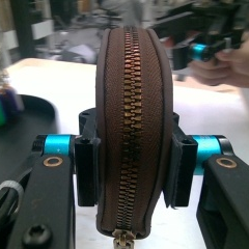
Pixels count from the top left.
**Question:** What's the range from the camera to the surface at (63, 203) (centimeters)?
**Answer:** 5.5cm.

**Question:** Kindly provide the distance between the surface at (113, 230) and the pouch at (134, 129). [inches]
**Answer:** 1.9in.

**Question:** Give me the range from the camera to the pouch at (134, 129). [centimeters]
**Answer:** 8.1cm.

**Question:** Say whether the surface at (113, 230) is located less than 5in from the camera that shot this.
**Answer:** Yes.

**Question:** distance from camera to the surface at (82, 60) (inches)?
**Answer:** 75.3in.

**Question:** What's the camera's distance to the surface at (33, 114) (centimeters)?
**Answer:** 36.3cm.

